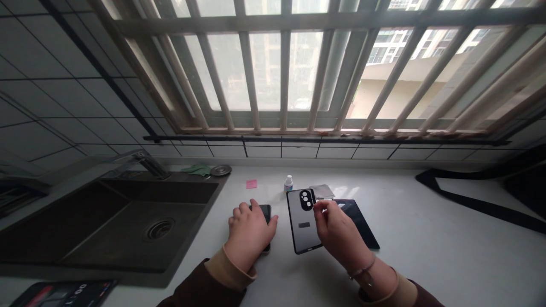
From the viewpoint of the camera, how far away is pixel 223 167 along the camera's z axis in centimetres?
59.7

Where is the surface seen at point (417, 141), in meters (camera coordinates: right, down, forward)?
(0.521, -0.064, 0.508)

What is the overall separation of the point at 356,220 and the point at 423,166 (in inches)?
17.94

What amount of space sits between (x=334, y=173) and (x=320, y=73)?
0.47m

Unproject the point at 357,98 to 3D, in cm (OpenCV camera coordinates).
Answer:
(147.2, -136.2, 249.0)

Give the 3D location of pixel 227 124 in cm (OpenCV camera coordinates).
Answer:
(-18.5, -14.9, 51.2)

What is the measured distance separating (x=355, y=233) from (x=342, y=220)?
0.04m

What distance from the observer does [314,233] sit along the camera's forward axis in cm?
31.2

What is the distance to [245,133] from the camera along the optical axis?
525mm

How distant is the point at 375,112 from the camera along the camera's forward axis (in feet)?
1.50

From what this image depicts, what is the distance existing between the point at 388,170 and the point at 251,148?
0.59 meters

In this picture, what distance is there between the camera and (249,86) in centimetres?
41.1

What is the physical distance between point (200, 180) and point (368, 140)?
69.4 cm

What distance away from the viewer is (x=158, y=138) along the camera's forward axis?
0.54 meters

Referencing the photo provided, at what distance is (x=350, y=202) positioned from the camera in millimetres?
442

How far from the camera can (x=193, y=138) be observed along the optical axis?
0.54m

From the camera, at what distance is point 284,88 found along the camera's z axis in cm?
40.9
